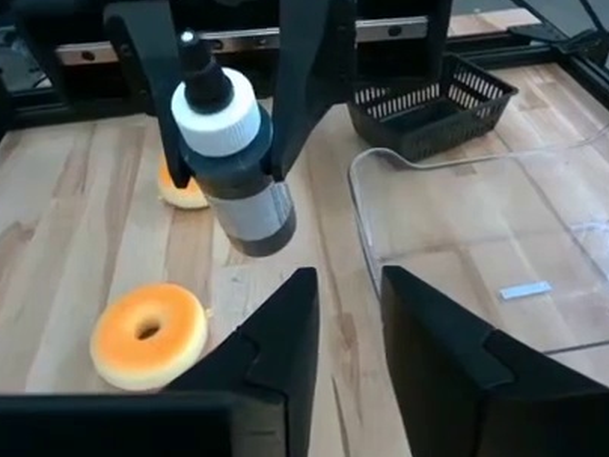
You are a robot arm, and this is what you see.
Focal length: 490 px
- The black basket located at (427,131) stays where it is. Does the bottle need to be moved left or right to reach it?
- right
- Looking at this image, is the black basket located at (427,131) placed to the right or the left of the iced doughnut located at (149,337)?
- right
- Does the bottle lie farther from the camera than the iced doughnut, or closer to it?
- closer
- Is the bottle slimmer than 7cm?
- yes
- Which vertical direction in the frame gets the bottle over to the iced doughnut?
- down
- camera-relative depth of the bottle versus the black basket located at (427,131): closer or farther?
- closer
- To reach the iced doughnut in this image, which way should the black basket located at (427,131) go vertically?
- down
